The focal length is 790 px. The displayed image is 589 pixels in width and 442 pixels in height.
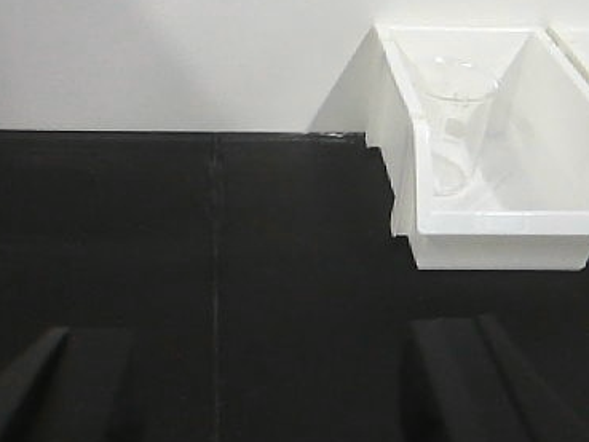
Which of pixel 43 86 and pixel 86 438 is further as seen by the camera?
pixel 43 86

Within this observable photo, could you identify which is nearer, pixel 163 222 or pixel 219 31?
pixel 163 222

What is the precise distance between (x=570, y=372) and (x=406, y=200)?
0.168 m

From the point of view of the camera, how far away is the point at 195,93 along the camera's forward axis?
2.369 ft

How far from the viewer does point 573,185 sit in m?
0.609

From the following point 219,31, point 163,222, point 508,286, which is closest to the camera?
point 508,286

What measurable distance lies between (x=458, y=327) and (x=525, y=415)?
0.064 ft

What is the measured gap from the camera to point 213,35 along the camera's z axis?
690 millimetres

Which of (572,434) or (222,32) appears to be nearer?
(572,434)

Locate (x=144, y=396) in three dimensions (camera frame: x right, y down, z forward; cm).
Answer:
(-9.2, 10.8, 48.9)

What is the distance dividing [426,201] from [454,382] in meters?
0.457

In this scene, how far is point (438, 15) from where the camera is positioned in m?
0.698

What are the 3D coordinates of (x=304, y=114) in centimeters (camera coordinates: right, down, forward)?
(0.9, -10.2, 74.5)

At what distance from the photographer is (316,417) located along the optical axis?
1.591 ft

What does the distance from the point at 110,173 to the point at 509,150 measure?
0.358m

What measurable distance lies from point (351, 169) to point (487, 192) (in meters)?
0.119

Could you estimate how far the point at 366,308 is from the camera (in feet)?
1.844

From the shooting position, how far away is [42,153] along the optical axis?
2.287ft

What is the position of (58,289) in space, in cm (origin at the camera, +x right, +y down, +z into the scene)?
(-16.8, 4.9, 56.0)

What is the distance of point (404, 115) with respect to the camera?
1.939ft

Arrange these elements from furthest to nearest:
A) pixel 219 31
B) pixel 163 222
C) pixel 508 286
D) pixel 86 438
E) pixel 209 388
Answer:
pixel 219 31
pixel 163 222
pixel 508 286
pixel 209 388
pixel 86 438

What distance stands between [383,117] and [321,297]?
0.198 meters

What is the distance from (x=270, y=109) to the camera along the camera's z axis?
74.0cm
